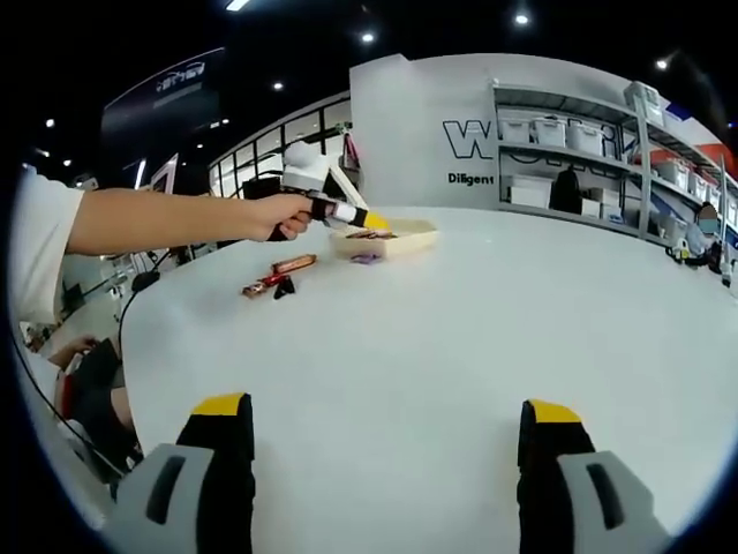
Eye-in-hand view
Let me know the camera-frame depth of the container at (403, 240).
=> 37.6 cm
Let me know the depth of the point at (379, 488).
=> 8.5 cm
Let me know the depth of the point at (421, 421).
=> 12.1 cm
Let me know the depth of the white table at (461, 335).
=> 19.2 cm
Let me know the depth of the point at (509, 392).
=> 13.0 cm
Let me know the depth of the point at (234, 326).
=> 22.5 cm
